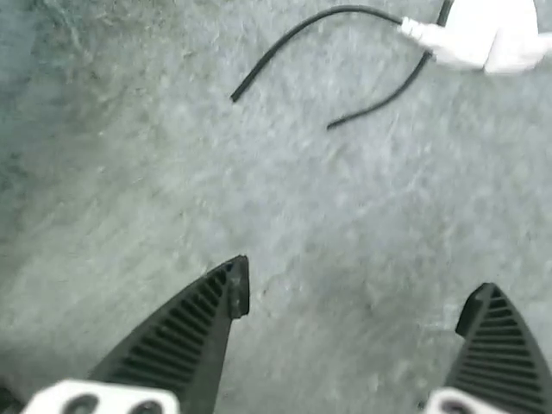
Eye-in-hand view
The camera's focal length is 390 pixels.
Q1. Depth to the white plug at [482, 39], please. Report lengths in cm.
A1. 26.1

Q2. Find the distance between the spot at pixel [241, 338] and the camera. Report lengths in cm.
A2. 23.6

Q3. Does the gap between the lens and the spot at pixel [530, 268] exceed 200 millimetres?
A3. Yes.

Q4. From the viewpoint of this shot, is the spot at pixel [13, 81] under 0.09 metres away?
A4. No.

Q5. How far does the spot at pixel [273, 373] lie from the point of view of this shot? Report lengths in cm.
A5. 23.8

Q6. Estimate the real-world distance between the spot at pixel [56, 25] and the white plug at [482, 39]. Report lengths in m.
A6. 0.267

